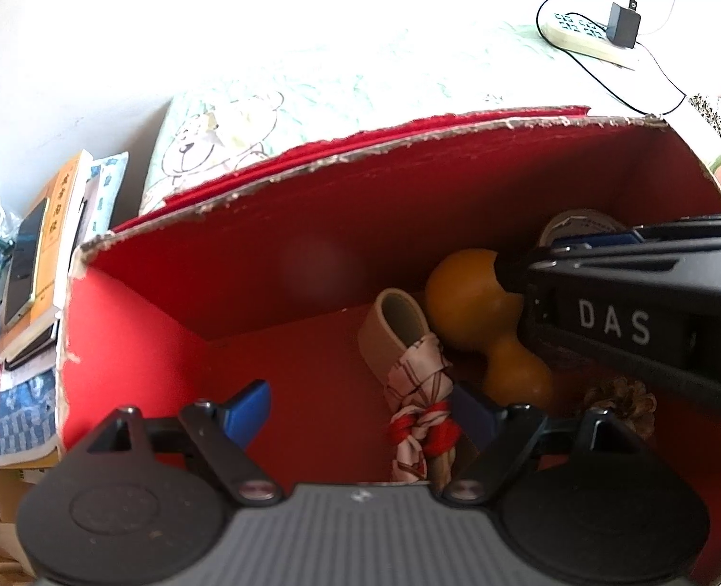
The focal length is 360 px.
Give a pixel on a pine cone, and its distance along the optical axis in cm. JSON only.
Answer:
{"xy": [623, 403], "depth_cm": 14.1}

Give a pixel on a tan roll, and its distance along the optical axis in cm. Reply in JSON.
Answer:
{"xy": [394, 324], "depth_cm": 18.1}

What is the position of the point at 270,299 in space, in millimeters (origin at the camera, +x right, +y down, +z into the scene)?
(-50, 3, 194)

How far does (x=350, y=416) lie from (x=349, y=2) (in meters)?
0.506

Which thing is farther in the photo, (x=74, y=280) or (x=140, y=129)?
(x=140, y=129)

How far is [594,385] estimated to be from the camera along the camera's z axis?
0.165 m

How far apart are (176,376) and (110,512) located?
5.79 inches

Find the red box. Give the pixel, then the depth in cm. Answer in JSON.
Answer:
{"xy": [306, 212], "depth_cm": 13.6}

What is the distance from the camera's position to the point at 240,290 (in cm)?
17.8

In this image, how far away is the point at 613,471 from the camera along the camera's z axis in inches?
2.14

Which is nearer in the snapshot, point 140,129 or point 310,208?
point 310,208

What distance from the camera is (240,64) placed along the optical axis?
0.413 metres

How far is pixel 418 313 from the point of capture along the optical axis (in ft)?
0.578

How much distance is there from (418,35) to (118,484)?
0.535m

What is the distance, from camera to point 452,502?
56 millimetres

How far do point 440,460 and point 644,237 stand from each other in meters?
0.125

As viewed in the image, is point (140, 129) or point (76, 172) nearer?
point (76, 172)

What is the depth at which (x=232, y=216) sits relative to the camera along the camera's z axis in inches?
4.99

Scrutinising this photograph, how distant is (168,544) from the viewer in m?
0.040

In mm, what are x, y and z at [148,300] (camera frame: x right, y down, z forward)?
(-112, 3, 164)
